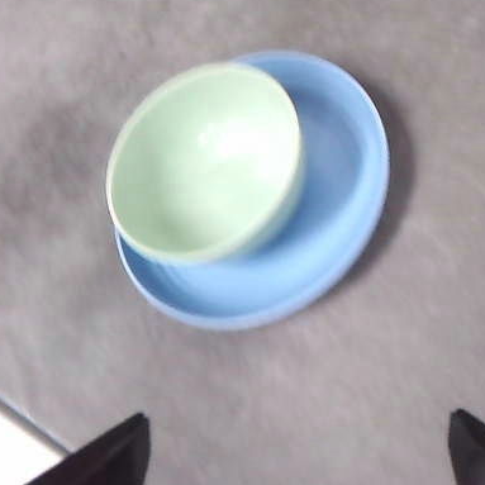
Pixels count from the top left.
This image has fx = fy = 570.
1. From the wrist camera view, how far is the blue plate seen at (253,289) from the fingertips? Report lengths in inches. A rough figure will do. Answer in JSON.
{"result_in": 10}
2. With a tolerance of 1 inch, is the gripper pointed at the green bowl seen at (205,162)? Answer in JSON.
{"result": false}
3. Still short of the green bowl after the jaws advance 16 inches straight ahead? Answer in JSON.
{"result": false}
